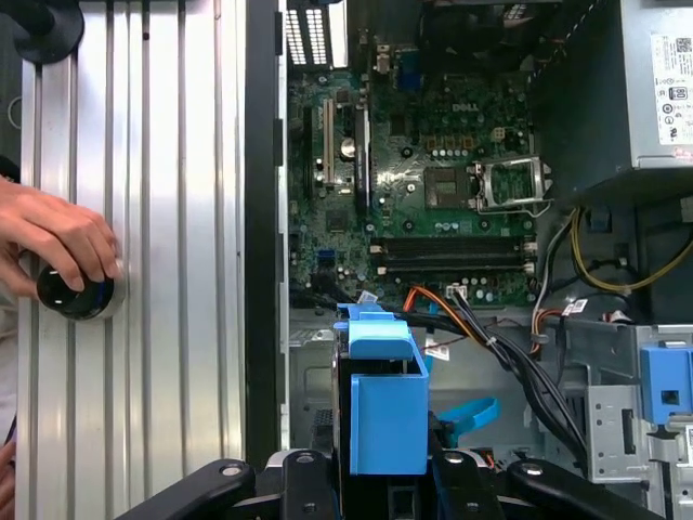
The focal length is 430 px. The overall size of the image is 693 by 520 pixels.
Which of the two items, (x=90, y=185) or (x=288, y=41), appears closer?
(x=288, y=41)

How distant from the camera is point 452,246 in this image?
0.417 metres

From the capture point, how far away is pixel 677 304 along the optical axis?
1.216ft

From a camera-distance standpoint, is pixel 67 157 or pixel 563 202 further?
pixel 67 157

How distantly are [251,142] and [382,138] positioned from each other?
195mm

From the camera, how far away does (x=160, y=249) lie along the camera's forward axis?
1.482ft

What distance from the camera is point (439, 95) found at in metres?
0.437

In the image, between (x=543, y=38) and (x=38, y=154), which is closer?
(x=543, y=38)

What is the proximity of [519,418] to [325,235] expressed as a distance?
0.878ft

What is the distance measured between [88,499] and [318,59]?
1.645 ft

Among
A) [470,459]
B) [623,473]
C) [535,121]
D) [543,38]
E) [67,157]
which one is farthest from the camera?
[67,157]

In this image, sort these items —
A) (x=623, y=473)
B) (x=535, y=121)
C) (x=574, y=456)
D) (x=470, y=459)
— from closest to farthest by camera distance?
(x=470, y=459), (x=623, y=473), (x=574, y=456), (x=535, y=121)

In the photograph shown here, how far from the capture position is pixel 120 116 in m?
0.463

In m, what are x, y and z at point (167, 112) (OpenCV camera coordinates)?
(-0.192, -0.166, 0.463)

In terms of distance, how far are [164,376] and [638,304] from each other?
479 mm

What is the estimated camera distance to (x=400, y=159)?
43.4 centimetres

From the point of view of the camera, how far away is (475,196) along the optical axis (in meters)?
0.427

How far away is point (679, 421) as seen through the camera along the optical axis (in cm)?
27.0

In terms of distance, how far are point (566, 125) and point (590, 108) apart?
0.122 feet

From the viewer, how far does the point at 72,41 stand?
0.467 m

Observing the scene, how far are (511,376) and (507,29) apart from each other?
1.037ft

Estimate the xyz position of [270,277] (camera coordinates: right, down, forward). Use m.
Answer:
(-0.046, 0.008, 0.270)

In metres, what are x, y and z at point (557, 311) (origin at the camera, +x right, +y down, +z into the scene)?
(0.194, 0.042, 0.389)
